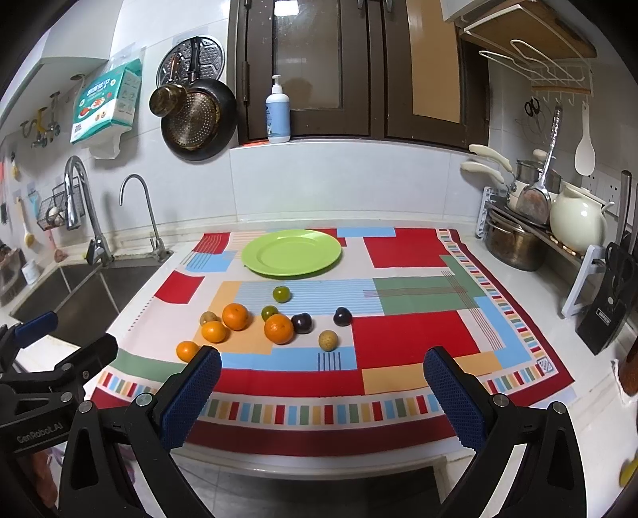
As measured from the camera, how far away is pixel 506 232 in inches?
18.42

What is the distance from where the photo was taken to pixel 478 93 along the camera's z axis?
0.49m

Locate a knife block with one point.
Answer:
(610, 307)

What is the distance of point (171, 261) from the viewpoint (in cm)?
54.7

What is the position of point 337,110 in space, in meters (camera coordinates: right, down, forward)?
(0.038, -0.441, 0.553)

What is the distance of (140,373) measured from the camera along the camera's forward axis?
0.845ft

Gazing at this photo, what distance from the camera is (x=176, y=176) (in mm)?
563

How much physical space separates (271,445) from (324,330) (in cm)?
18.4

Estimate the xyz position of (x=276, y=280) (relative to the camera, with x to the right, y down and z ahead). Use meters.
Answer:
(-0.088, 0.012, 0.467)

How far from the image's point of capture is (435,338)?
0.33m

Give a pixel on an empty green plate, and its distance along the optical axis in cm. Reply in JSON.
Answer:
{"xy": [291, 252], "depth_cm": 55.3}

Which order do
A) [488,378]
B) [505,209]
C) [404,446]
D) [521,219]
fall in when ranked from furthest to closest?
1. [505,209]
2. [521,219]
3. [488,378]
4. [404,446]

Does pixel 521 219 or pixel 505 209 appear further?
pixel 505 209

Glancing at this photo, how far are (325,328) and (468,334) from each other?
0.23 metres

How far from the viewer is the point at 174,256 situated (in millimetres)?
579

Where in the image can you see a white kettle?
[576, 223]

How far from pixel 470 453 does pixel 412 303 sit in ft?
0.88

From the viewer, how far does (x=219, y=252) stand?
0.57 metres

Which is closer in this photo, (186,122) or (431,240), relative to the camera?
(186,122)

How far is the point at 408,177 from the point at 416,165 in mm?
40
